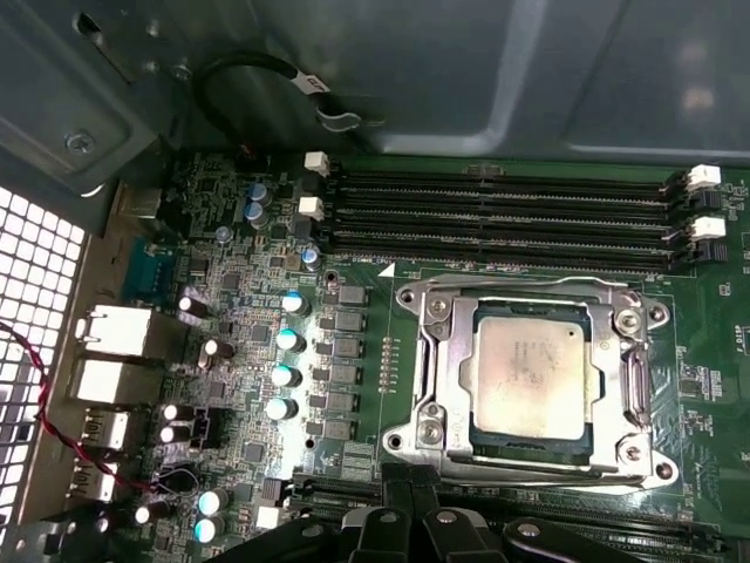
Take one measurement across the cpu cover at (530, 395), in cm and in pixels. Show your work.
Physical size ≈ 7.5 cm
Edge pixels: (529, 487), (533, 281)
Size in pixels = √((533 - 529)² + (487 - 281)²) = 206 px
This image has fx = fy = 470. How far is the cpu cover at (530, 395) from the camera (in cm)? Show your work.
Distance = focal length × physical size / size in pixels = 470 × 7.5 / 206 = 17.1 cm
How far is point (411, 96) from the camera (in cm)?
17.2
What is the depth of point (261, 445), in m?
0.178
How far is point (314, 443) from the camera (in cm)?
17.6
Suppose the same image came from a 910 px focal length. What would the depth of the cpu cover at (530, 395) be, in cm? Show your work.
Distance = focal length × physical size / size in pixels = 910 × 7.5 / 206 = 33.1 cm
